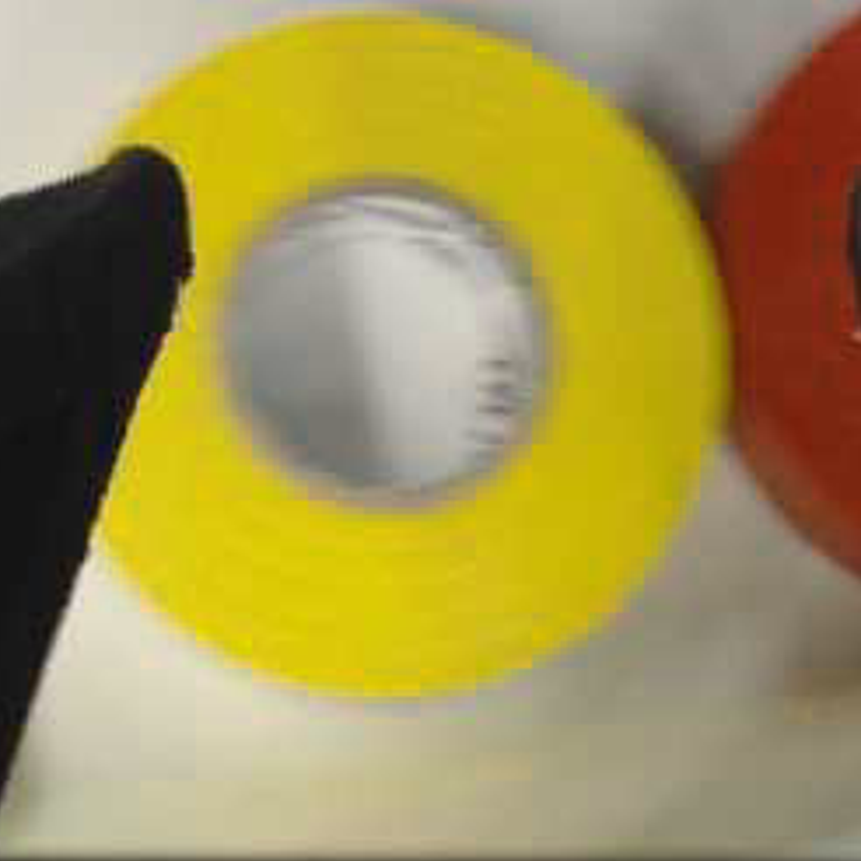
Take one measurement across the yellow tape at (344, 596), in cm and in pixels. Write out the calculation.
Physical size ≈ 7.4 cm
Edges: (405, 696), (430, 21)
Size in pixels = √((430 − 405)² + (696 − 21)²) = 675 px
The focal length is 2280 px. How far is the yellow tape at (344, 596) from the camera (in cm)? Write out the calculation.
Distance from the camera = focal length × physical size / size in pixels = 2280 × 7.4 / 675 = 25.0 cm
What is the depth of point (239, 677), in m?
0.25
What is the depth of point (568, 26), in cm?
28.0
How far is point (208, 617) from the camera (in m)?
0.23
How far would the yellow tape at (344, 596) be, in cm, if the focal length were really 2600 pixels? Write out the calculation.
Distance from the camera = focal length × physical size / size in pixels = 2600 × 7.4 / 675 = 28.5 cm
